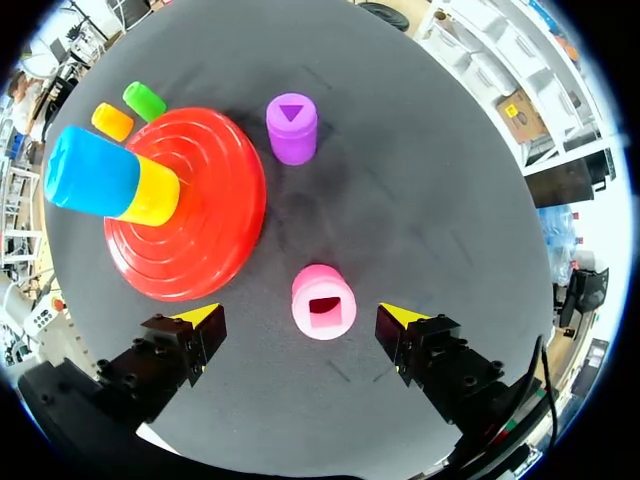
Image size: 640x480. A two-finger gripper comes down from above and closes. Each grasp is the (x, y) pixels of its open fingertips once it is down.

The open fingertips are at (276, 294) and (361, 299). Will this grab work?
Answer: Yes

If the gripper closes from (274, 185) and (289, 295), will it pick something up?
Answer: No

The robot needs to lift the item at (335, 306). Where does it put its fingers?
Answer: [[279, 305], [359, 282]]

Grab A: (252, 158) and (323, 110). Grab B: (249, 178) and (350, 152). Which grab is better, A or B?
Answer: A

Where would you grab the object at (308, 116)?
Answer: [[257, 140], [330, 132]]

